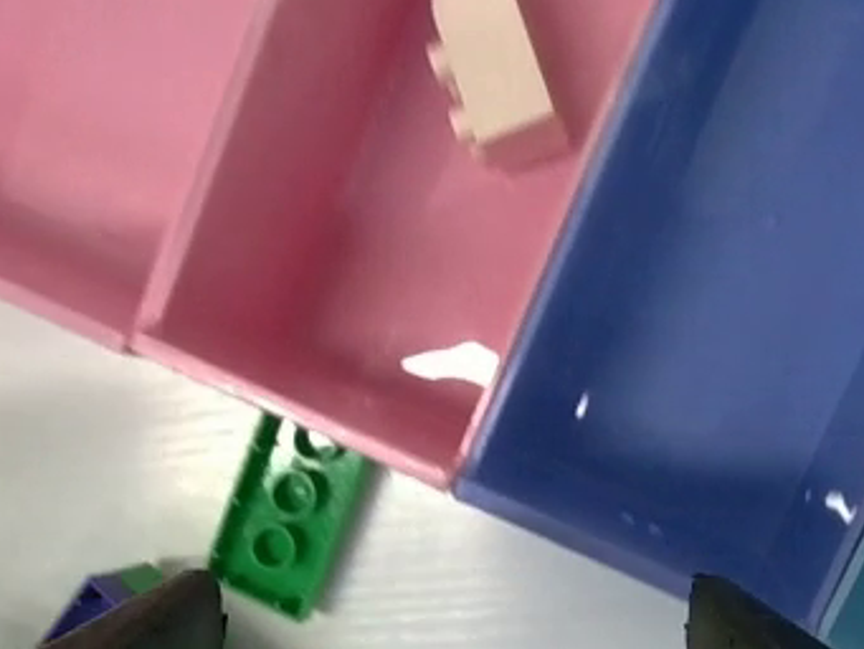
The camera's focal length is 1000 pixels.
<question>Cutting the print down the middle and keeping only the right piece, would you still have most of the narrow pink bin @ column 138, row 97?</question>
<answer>No</answer>
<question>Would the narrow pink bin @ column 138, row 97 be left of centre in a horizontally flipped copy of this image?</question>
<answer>No</answer>
